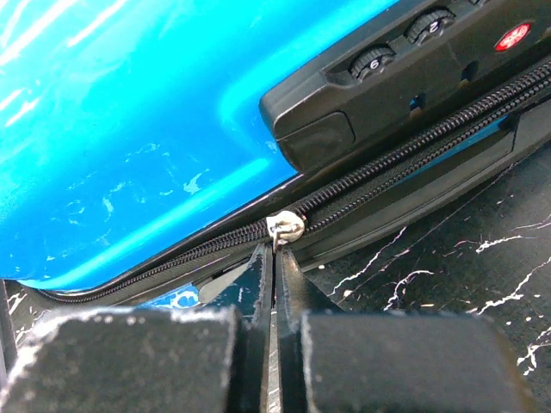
Looking at this photo, what's the depth of the point at [523, 210]? Reply in plain English. Roughly 214 millimeters from the viewpoint.
Of the point at [386, 83] and the point at [410, 242], which sits deeper in the scene? Reply in plain English. the point at [410, 242]
Need depth of the point at [276, 114] from the camera. Reply in plain English. It's 103 millimeters away.
Checking: how far is the point at [276, 114] from the point at [523, 210]? Reply in plain English. Straight line: 194 millimeters.
How far from the camera would you say the point at [289, 72] is? Reply in plain English. Close to 104 millimeters.
closest to cam between the point at [360, 21] and the point at [349, 140]? Reply in plain English. The point at [360, 21] sits closer.
Distance between the point at [349, 140] and the point at [360, 21] please
Reply in plain English. Close to 38 millimeters.
